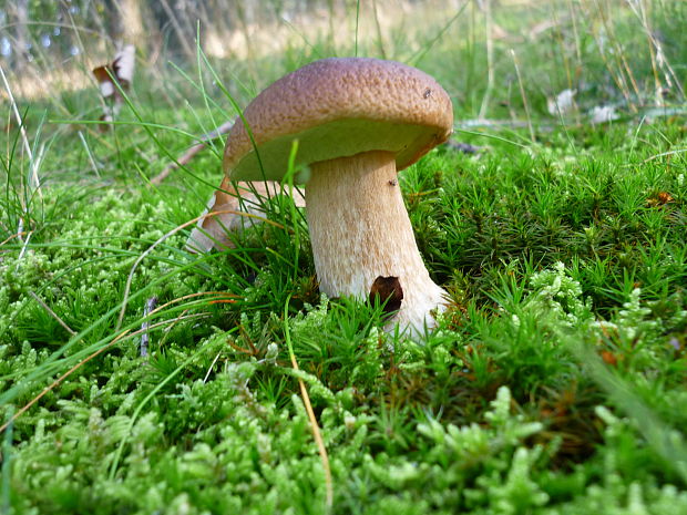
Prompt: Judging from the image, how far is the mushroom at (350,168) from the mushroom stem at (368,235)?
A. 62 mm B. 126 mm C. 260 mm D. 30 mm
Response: D. 30 mm

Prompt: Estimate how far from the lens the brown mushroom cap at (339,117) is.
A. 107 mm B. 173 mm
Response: B. 173 mm

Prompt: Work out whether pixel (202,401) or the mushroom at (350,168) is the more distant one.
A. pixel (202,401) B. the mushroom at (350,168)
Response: B. the mushroom at (350,168)

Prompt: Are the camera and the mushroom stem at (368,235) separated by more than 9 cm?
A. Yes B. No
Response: A. Yes

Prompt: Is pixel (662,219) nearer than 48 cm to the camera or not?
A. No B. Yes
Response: B. Yes

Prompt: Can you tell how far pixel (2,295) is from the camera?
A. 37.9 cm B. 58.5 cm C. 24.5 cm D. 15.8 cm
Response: C. 24.5 cm

